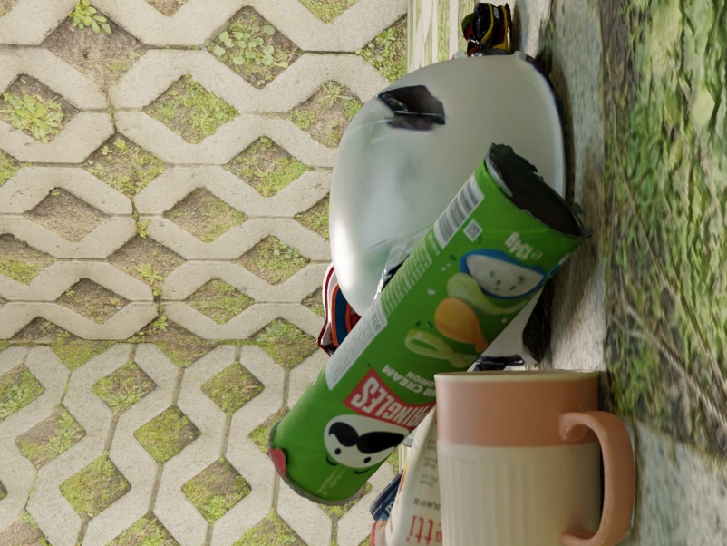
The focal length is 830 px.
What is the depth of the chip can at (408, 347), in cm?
48.2
